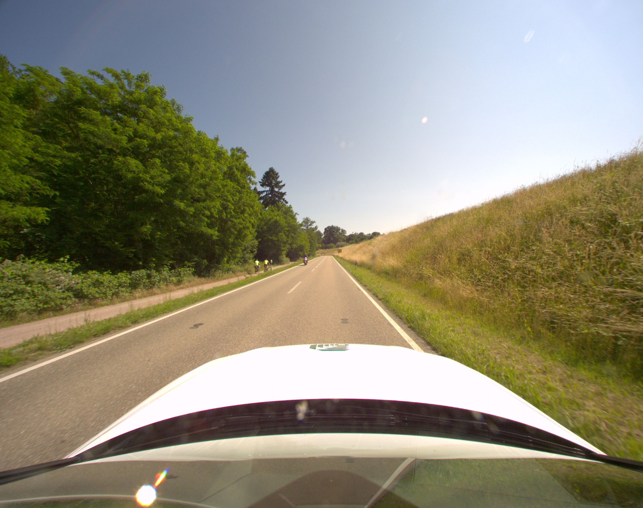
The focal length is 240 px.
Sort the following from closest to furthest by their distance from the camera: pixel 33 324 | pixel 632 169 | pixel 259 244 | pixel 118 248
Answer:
pixel 632 169 → pixel 33 324 → pixel 118 248 → pixel 259 244

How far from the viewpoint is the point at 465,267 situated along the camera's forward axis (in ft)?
27.8

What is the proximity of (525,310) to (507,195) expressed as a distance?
11.3 m

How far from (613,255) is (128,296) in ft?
55.8

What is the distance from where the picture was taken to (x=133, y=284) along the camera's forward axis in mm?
12479

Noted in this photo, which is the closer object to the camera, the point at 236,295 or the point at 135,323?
the point at 135,323

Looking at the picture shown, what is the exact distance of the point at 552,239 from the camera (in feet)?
19.7

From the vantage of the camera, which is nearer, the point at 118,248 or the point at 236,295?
the point at 236,295

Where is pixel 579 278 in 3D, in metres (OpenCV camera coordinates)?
(4.78, 0.48, 4.54)

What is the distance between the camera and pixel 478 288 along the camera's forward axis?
6.86m

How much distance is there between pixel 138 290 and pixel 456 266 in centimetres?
1515

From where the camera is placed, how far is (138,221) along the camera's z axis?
45.0 feet

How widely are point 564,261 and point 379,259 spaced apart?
1386cm

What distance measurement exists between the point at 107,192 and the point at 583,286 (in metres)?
23.1

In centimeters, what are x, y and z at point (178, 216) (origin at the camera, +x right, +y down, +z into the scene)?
(-881, -215, 1435)

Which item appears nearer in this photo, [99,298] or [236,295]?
[236,295]

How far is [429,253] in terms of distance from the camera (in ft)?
42.0

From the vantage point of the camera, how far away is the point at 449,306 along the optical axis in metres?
6.07

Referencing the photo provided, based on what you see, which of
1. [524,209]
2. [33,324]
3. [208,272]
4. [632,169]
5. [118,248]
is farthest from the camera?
[208,272]

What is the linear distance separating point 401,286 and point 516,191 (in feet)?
31.6

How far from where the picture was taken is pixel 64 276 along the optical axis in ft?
32.3

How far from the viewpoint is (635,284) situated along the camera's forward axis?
3363 mm

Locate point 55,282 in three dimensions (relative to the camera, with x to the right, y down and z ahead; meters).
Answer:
(-10.64, 1.16, 9.45)
